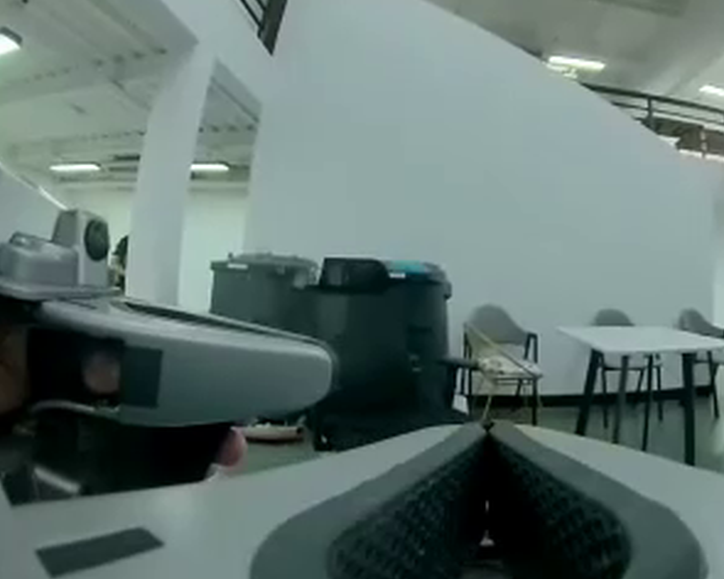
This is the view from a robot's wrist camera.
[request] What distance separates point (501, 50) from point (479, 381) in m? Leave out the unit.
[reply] 2.54
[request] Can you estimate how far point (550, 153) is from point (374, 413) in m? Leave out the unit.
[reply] 2.24
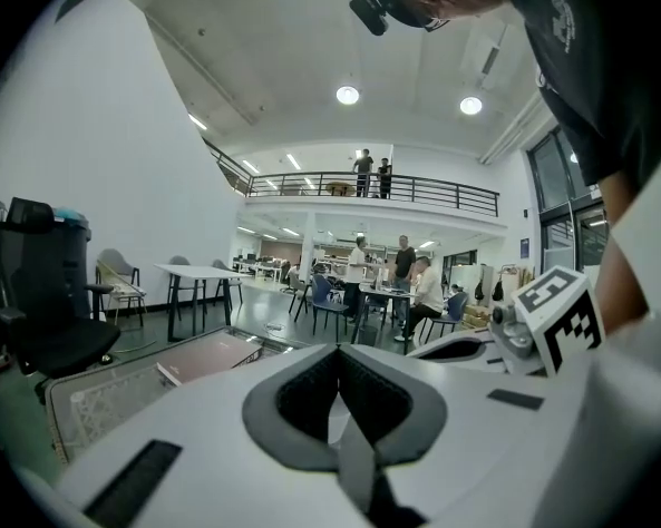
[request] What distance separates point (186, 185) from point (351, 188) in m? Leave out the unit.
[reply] 4.10
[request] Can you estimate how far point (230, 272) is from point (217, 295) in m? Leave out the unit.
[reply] 1.58
